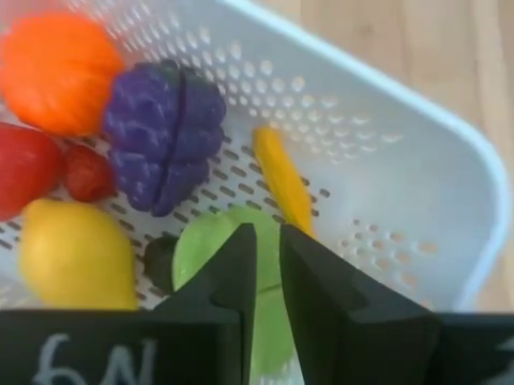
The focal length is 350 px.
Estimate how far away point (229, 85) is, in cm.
13.7
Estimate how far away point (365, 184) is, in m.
0.156
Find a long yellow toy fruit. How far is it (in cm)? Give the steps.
Location: (283, 180)
Endpoints: (270, 190), (298, 176)
Apparent size = √((298 - 270)² + (190 - 176)²) = 31 px
True size ≈ 1.5 cm
Distance from the camera = focal length × true size / apparent size = 350 × 1.5 / 31 = 16.9 cm
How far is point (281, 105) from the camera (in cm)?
13.5
